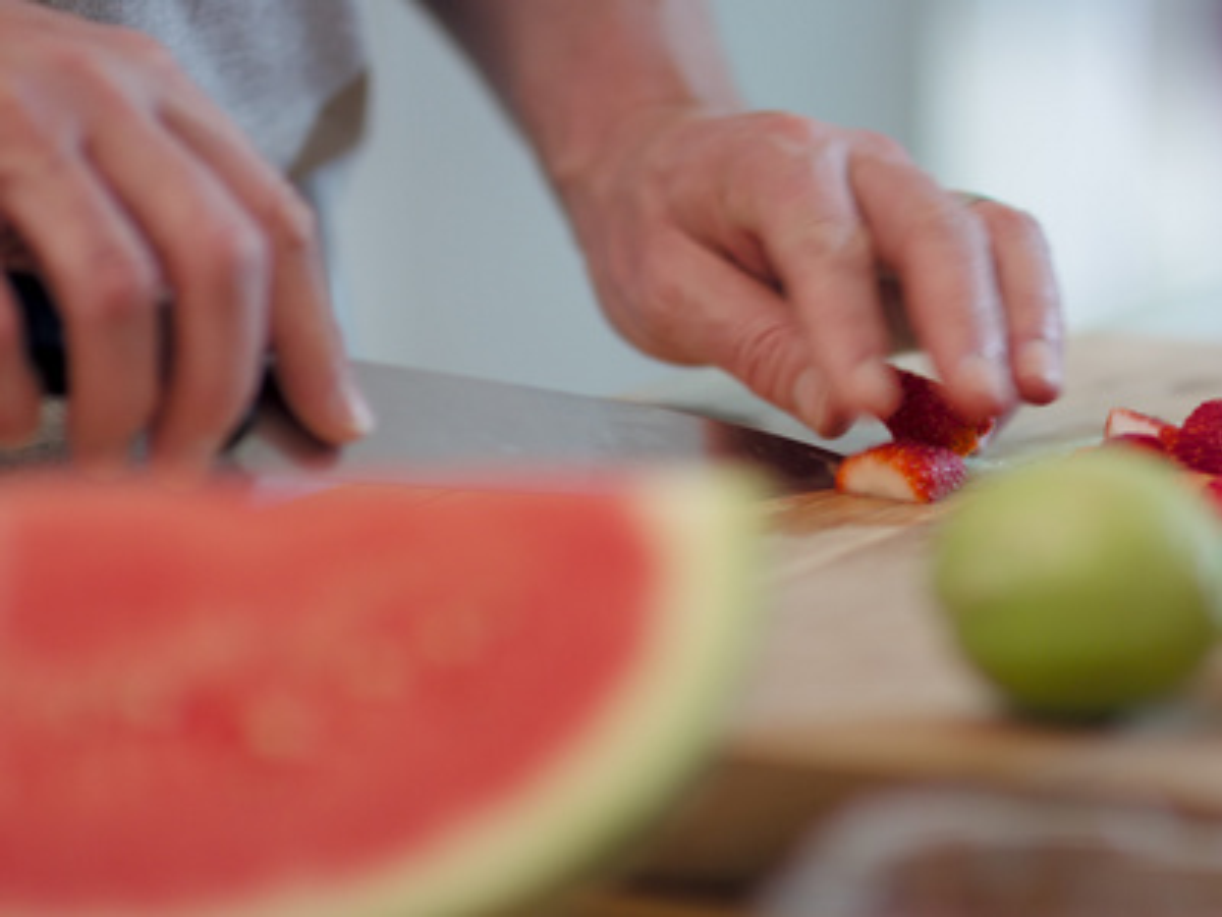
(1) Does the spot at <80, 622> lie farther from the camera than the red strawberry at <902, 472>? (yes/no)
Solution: no
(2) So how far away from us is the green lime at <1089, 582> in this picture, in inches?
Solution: 23.0 inches
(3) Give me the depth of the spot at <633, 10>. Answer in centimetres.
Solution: 106.6 centimetres
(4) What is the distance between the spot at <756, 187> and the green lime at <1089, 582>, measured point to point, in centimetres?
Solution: 34.2 centimetres
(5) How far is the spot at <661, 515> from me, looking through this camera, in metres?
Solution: 0.595 metres
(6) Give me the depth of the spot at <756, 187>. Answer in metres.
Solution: 0.903 metres
